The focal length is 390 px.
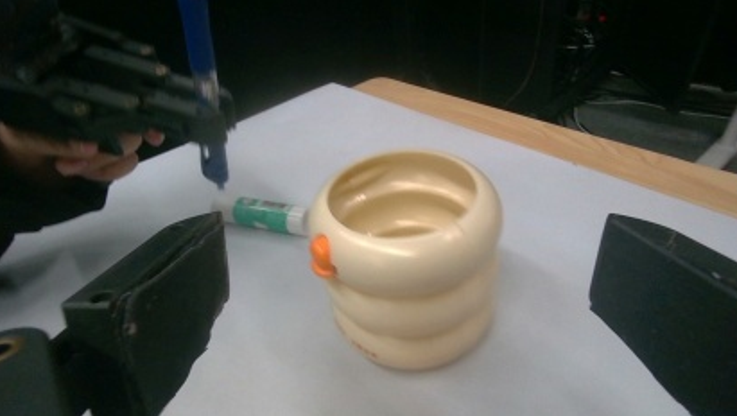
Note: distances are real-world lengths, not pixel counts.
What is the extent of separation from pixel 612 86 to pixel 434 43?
100.2cm

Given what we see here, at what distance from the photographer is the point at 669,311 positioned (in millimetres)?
67

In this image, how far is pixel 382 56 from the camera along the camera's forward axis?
4.970 ft

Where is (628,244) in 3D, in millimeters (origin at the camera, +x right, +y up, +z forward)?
(50, -7, 74)

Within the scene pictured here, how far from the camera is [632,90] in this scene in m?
1.806

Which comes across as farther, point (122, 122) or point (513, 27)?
point (513, 27)

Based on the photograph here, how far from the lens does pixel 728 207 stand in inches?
12.81

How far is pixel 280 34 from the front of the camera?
3.682 feet

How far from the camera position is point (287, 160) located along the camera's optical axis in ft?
1.464

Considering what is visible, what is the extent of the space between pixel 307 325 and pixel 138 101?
0.168m

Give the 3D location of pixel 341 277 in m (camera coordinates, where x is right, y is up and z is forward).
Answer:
(-0.013, -0.033, 0.184)

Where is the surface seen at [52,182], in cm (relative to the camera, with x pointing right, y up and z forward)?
(-21.2, 1.7, 26.0)

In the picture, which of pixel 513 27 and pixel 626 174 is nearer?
pixel 626 174

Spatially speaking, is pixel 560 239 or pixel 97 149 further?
pixel 560 239

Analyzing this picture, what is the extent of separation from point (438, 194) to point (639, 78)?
1828 mm

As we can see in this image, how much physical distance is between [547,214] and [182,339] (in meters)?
0.307

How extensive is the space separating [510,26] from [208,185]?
1.268 m

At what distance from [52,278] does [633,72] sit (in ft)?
6.655

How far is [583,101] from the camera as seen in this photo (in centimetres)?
178.4

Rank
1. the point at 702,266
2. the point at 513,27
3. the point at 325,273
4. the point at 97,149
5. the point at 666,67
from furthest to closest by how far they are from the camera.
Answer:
the point at 666,67 > the point at 513,27 > the point at 97,149 > the point at 325,273 > the point at 702,266

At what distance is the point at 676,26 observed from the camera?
1352 millimetres

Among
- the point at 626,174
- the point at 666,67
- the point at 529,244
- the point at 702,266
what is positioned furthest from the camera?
the point at 666,67

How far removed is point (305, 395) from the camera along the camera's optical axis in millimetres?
225
